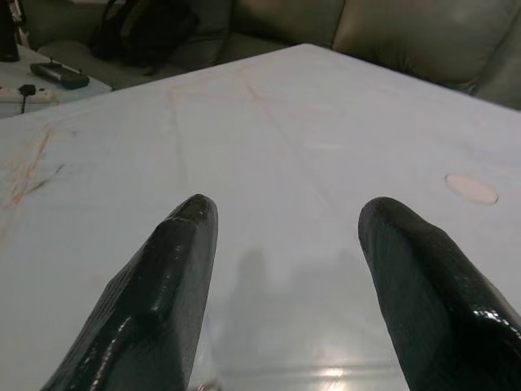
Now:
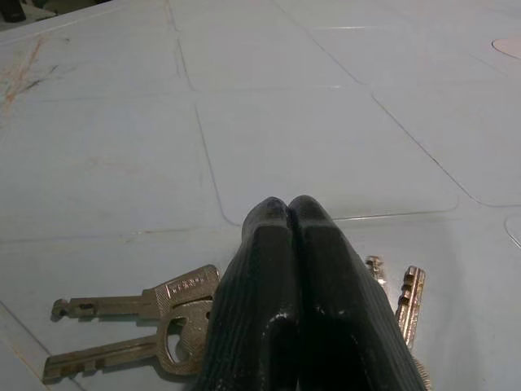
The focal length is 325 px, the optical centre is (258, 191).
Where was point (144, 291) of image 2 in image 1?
out of view
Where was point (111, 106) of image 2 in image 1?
[110, 219]
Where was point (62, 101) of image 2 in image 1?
[65, 208]
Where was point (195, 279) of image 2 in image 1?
out of view
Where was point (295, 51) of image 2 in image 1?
[280, 170]
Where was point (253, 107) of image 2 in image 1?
[239, 234]
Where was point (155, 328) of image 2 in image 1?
out of view
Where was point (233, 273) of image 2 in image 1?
on the gripper
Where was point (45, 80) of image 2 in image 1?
[50, 180]
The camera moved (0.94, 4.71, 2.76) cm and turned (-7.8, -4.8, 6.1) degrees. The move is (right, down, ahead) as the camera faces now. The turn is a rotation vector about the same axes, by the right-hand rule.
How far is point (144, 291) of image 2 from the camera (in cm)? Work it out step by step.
Same point in image 1: out of view, so can't triangulate
Depth by eye ≈ 10.5 cm
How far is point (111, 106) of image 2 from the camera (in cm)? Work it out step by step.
Same point in image 1: (110, 219)
Lens distortion: small
Without the rotation = (110, 219) rotated by (7.8, 4.8, -6.1) degrees = (144, 188)
Disparity in y = 188 - 106 = 82 px
Pixels from centre = 188 - 191 = -3 px
Depth = (focal length × move down - pixels from centre × move ahead) / disparity = (325 × 4.71 - (-3) × 2.76) / 82 = (1530.75 - (-8.28)) / 82 = 1539.03 / 82 = 18.8 cm
